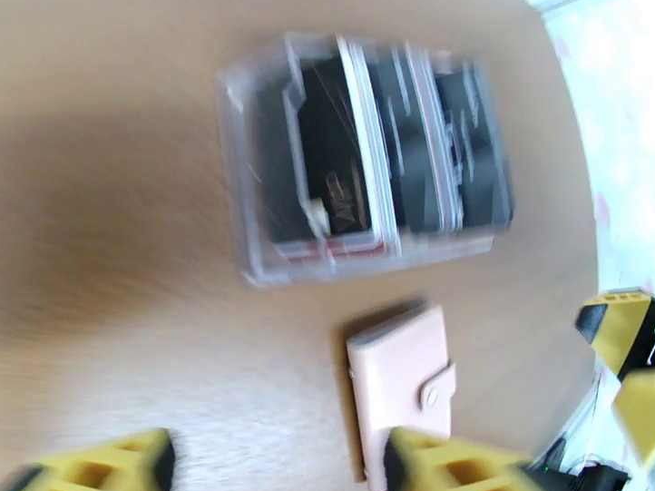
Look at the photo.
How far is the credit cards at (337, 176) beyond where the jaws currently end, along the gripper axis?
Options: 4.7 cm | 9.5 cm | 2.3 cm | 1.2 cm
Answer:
9.5 cm
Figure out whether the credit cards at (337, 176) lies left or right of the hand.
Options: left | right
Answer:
right
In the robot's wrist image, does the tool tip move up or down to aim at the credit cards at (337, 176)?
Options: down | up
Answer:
up
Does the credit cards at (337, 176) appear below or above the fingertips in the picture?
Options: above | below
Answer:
above
